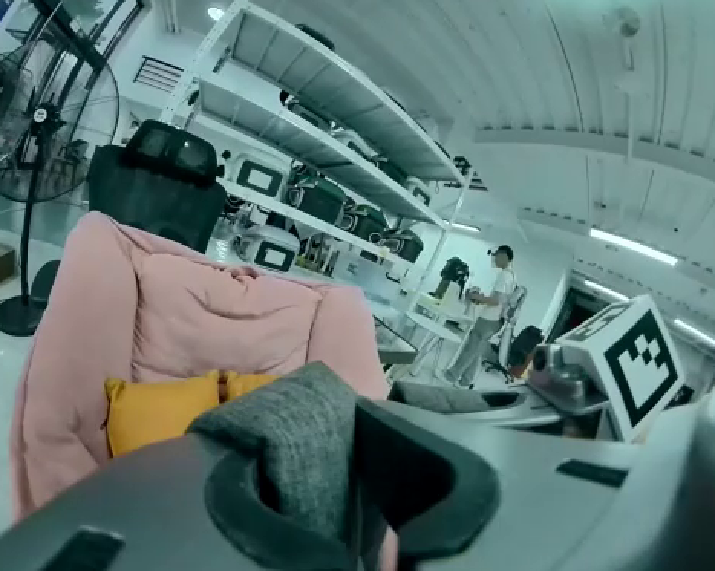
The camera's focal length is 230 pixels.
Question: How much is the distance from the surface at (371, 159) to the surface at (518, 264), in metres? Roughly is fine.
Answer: approx. 4.25 m

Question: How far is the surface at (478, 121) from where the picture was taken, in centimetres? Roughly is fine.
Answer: approx. 219 cm

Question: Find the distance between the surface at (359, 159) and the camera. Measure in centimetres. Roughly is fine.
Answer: approx. 120 cm

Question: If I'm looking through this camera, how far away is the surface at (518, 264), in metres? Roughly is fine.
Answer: approx. 4.29 m

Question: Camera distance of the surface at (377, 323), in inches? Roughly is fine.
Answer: approx. 48 in

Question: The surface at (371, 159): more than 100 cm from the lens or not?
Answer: yes

